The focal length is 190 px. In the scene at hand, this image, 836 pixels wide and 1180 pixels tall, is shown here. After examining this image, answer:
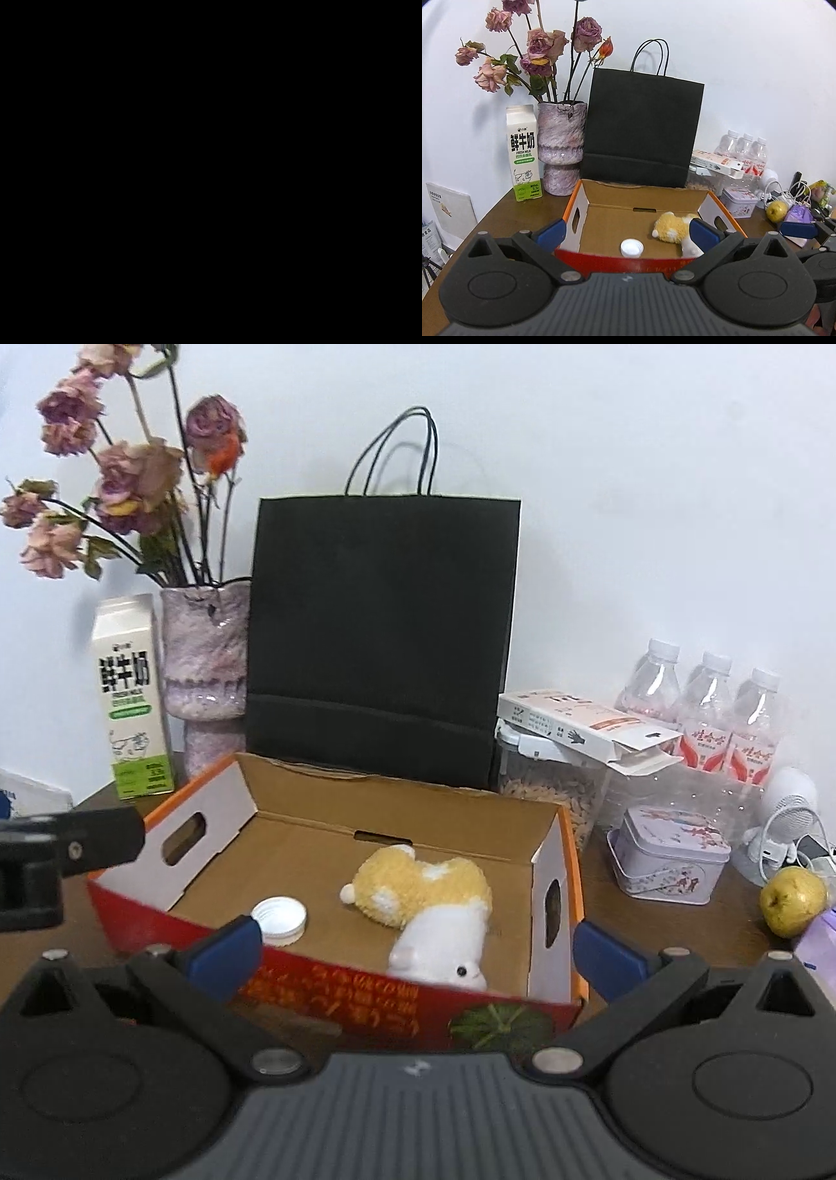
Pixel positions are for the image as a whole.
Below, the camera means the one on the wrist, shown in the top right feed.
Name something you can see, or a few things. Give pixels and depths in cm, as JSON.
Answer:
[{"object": "mottled purple vase", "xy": [561, 144], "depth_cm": 42.0}, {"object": "dark brown wooden table", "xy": [499, 214], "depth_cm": 37.0}, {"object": "tall black paper bag", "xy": [642, 129], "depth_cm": 42.4}]

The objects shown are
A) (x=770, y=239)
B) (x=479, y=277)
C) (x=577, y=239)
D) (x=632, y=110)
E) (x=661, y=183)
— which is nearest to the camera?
(x=479, y=277)

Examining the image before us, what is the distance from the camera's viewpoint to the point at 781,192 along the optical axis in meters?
0.531

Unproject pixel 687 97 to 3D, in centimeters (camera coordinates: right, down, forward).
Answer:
(13.0, -16.5, 38.6)

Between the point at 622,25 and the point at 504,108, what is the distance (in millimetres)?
440

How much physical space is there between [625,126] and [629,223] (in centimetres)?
21.8

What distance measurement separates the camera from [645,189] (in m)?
0.453

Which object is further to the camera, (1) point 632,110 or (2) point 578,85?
(2) point 578,85

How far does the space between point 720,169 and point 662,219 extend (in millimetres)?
193

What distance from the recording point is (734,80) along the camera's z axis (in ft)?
1.532

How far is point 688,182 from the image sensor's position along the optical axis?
0.484m

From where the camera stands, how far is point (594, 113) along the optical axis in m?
0.412

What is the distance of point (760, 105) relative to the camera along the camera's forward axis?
19.27 inches

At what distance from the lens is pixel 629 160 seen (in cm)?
44.9

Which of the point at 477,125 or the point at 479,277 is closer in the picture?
the point at 479,277

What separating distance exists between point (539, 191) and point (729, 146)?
547 millimetres

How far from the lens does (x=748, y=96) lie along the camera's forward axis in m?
0.482

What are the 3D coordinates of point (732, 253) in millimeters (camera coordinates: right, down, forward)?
(49, 38, 76)
